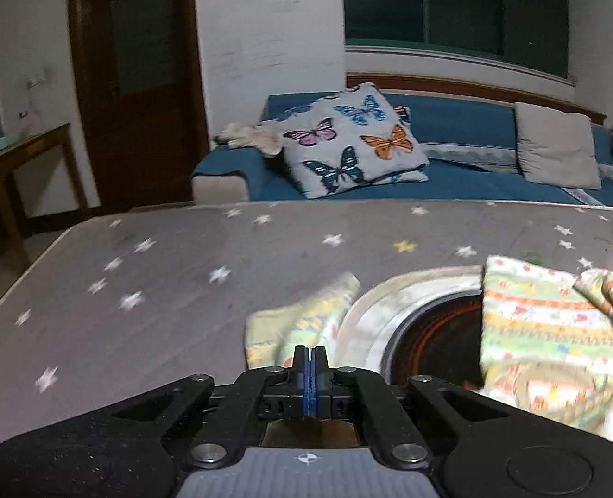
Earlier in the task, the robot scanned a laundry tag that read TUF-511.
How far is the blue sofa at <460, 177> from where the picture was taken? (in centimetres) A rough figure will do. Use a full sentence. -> The camera depth at the blue sofa at <460, 177> is 152 cm.
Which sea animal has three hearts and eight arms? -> The octopus
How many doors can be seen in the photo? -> One door
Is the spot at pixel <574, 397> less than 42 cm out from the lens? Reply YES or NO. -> YES
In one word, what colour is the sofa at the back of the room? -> Blue
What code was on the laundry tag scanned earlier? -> TUF-511
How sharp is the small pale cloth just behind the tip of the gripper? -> It looks soft and blurred.
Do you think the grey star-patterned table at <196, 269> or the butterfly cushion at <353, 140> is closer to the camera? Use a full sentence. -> Of the grey star-patterned table at <196, 269> and the butterfly cushion at <353, 140>, the lower depth value goes to the grey star-patterned table.
